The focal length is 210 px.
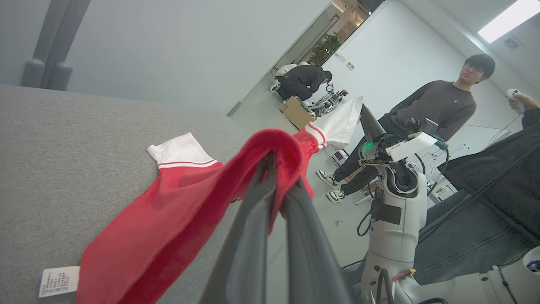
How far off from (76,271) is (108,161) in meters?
0.172

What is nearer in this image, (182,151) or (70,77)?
(182,151)

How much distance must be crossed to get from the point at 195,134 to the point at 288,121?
2.542m

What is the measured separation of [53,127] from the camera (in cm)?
31.0

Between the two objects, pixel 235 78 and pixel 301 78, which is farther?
pixel 301 78

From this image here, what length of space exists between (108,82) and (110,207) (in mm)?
627

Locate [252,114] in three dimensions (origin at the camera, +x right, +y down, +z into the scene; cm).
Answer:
(-19.9, -33.4, 222.2)

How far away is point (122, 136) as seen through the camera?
1.286 ft

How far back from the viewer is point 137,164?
371mm

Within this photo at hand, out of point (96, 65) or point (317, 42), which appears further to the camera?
point (317, 42)

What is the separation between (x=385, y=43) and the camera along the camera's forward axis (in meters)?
3.344

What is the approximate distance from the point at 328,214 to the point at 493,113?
3.105 metres

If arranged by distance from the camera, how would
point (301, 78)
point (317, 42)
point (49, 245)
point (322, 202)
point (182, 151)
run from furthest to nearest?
point (317, 42)
point (301, 78)
point (322, 202)
point (182, 151)
point (49, 245)

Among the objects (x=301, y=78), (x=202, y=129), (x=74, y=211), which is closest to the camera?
(x=74, y=211)

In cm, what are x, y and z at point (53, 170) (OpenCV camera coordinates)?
(-30.2, 3.6, 27.0)

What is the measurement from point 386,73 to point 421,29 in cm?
82.8

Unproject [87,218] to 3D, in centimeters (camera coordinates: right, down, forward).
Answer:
(-24.7, 10.0, 26.5)

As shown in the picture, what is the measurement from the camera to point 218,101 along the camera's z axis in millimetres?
1259

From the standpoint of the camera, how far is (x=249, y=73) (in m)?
1.225

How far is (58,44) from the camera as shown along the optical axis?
52.4 cm

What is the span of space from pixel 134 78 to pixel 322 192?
76.44 inches

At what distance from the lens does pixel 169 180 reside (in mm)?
368

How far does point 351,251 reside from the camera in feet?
5.598
